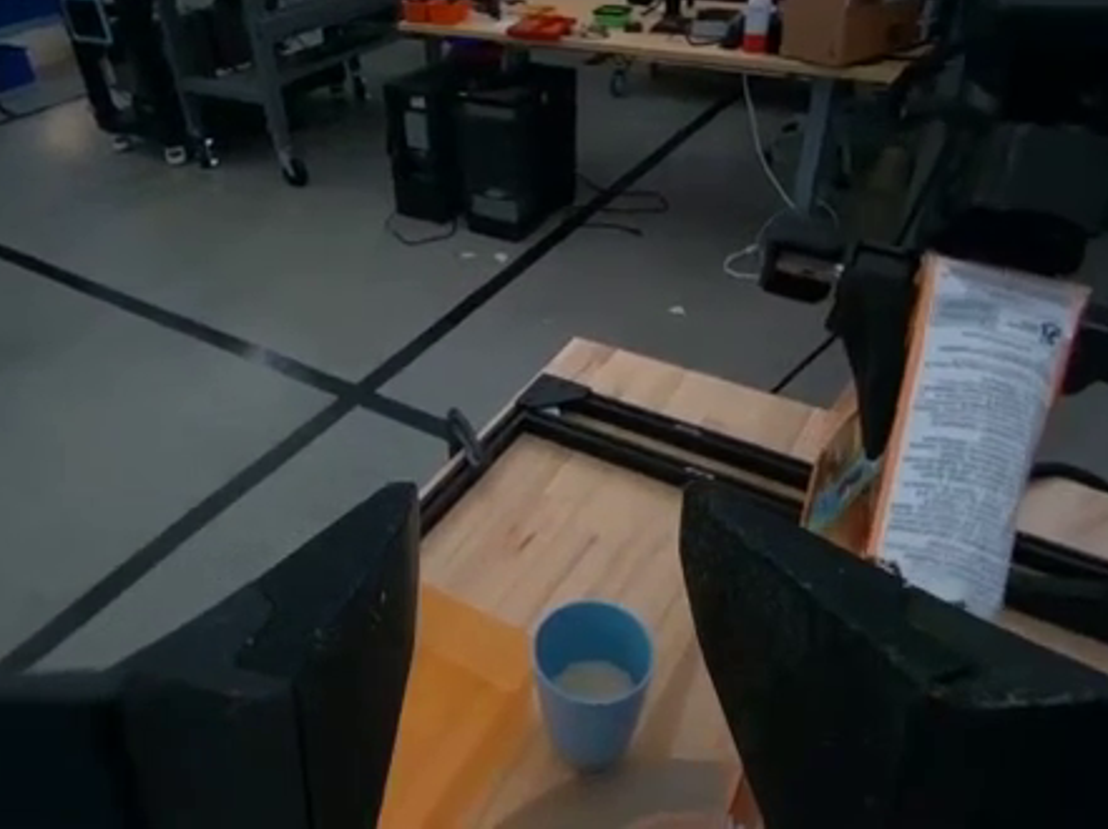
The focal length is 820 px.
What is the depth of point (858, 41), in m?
2.334
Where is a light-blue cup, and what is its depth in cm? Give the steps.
Location: (591, 629)
Opposite edges: (592, 601), (592, 769)
Size in pixels = 769 − 601 = 168 px
Physical size ≈ 11.3 cm
Distance from the camera = focal length × physical size / size in pixels = 820 × 11.3 / 168 = 55.2 cm
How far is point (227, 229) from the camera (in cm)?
331.2
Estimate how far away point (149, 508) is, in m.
2.011
